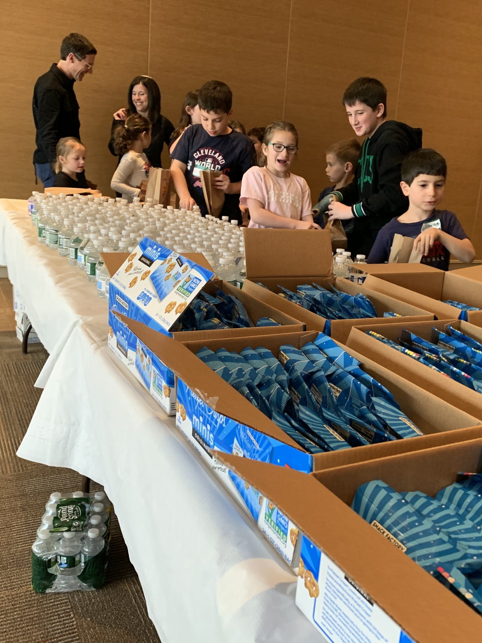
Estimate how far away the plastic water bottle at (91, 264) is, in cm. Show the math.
Endpoints: (95, 246), (89, 280)
Actual size ≈ 9.8 cm
Size in the image = √((95 - 89)² + (280 - 246)²) = 35 px
Focal length ≈ 570 px
Depth = focal length × actual size / size in the image = 570 × 9.8 / 35 = 159.6 cm
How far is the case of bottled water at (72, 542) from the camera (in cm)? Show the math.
Endpoints: (70, 493), (70, 592)
Actual size ≈ 26.1 cm
Size in the image = 592 - 493 = 99 px
Depth = focal length × actual size / size in the image = 570 × 26.1 / 99 = 150.3 cm
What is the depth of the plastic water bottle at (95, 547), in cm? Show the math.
Endpoints: (90, 528), (90, 559)
Actual size ≈ 8.2 cm
Size in the image = 559 - 528 = 31 px
Depth = focal length × actual size / size in the image = 570 × 8.2 / 31 = 150.8 cm
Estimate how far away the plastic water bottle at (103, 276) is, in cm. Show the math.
Endpoints: (106, 246), (101, 297)
Actual size ≈ 13.6 cm
Size in the image = √((106 - 101)² + (297 - 246)²) = 51 px
Depth = focal length × actual size / size in the image = 570 × 13.6 / 51 = 152.0 cm
